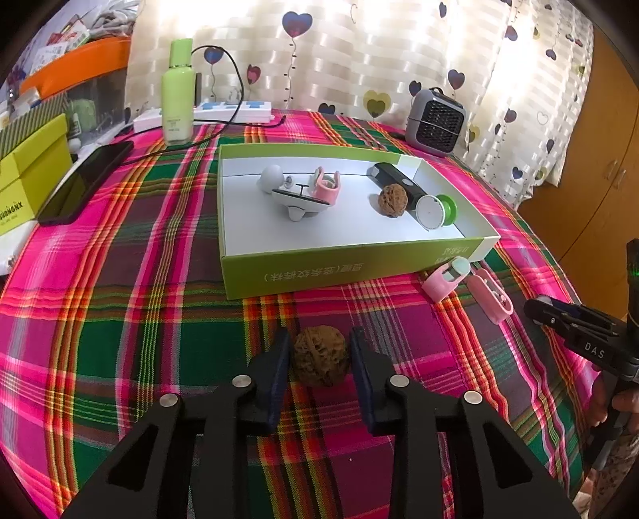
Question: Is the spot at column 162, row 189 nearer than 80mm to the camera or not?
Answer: No

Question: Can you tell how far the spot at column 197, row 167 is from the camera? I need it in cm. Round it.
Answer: 23cm

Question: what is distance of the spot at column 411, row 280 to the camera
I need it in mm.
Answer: 176mm

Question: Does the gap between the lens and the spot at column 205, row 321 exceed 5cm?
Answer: Yes

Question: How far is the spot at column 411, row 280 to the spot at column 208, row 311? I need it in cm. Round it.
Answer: 14cm

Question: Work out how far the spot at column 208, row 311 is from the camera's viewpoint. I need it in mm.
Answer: 129mm

